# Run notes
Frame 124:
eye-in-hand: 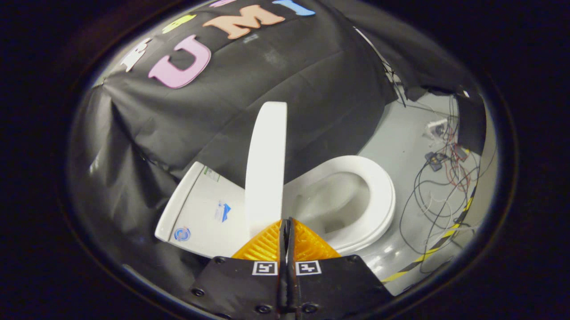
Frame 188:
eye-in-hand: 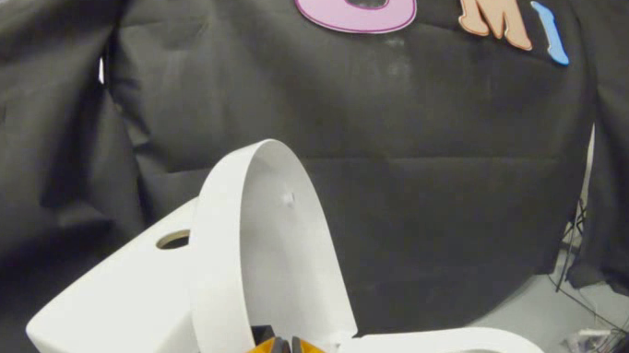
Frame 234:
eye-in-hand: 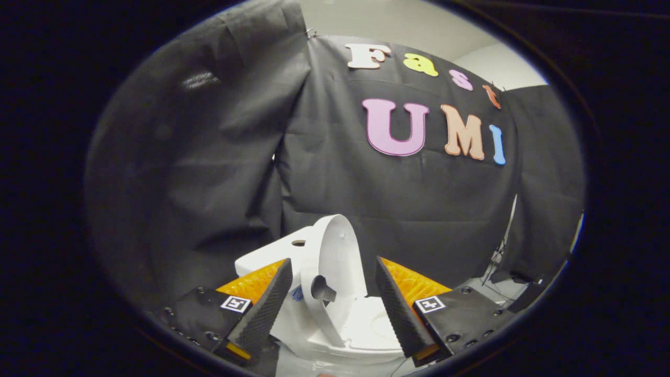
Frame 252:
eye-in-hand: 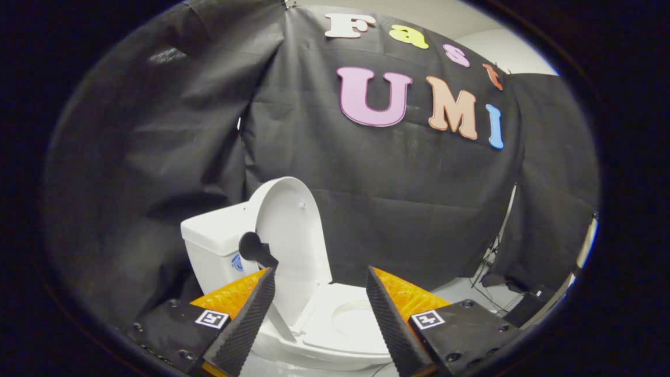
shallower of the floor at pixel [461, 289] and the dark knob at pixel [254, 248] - The dark knob.
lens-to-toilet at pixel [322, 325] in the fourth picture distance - 362 mm.
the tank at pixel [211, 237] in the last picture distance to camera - 241 mm.
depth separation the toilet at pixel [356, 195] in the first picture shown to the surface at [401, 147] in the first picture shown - 276 mm.
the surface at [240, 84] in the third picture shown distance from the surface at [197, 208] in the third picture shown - 439 mm.
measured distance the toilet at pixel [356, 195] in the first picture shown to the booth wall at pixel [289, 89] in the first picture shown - 562 mm.
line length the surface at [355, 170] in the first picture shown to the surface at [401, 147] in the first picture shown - 599 mm.
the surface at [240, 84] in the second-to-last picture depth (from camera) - 357 mm.
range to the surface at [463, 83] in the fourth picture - 664 mm.
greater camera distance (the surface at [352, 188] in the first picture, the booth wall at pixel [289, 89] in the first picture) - The booth wall at pixel [289, 89] in the first picture.
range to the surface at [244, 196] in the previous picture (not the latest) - 427 mm.
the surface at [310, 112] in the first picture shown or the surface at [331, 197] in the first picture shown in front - The surface at [331, 197] in the first picture shown.
